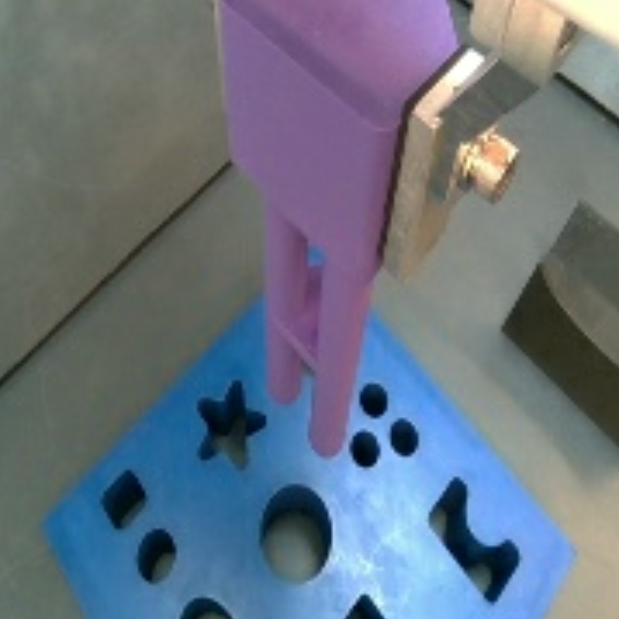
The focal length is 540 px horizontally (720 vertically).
1. If I'm looking through this camera, how far away is the spot at (x=468, y=613)? Tell me briefly.
I'd say 32 centimeters.
2. Which object lies further away from the lens, the spot at (x=357, y=74) or the spot at (x=81, y=399)? Tell me briefly.
Looks like the spot at (x=81, y=399).
3. Distance from camera to the spot at (x=537, y=430) minus distance to the spot at (x=389, y=613): what is it? Tell me briefly.
The spot at (x=537, y=430) is farther by 10 centimeters.
4. Say the depth of the spot at (x=188, y=8). Tell me briefly.
Roughly 43 centimeters.
5. Please give distance of the spot at (x=357, y=74) from the spot at (x=468, y=613). Tell me briefly.
Around 27 centimeters, point to point.
6. How far back from the lens is the spot at (x=174, y=36)? Tell me briefly.
Estimated at 43 centimeters.
7. How distant is the spot at (x=188, y=8) from the spot at (x=537, y=430)? Tell me briefly.
Estimated: 37 centimeters.
